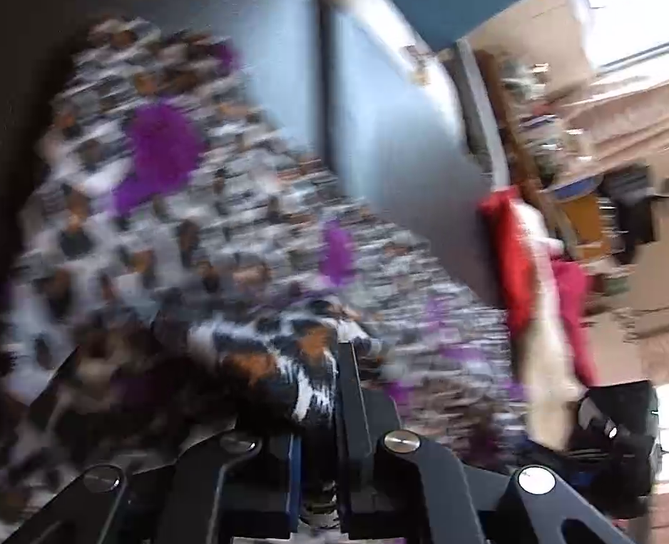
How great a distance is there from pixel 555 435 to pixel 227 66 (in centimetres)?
64.9

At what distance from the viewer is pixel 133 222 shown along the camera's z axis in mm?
145

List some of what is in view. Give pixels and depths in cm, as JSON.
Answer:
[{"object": "leopard-print cloth", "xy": [155, 195], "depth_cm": 15.5}]

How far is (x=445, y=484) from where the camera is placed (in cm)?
7.0

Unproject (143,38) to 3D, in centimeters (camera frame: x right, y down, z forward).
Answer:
(-8.4, -10.2, 16.2)

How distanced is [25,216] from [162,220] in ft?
0.175

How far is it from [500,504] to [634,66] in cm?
209.8

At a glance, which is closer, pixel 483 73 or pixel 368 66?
pixel 368 66

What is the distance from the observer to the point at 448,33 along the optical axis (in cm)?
101.8

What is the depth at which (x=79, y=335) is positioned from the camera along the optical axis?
121 mm

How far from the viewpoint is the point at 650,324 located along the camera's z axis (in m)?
2.637

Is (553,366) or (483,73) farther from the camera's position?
(483,73)

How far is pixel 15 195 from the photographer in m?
0.114

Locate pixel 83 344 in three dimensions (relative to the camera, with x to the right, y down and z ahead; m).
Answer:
(-0.078, 0.024, 0.120)

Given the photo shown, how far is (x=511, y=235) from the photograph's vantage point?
60.2cm

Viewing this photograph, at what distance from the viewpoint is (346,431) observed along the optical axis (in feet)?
0.295

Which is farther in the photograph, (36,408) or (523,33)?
(523,33)

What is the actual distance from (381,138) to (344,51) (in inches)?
3.35
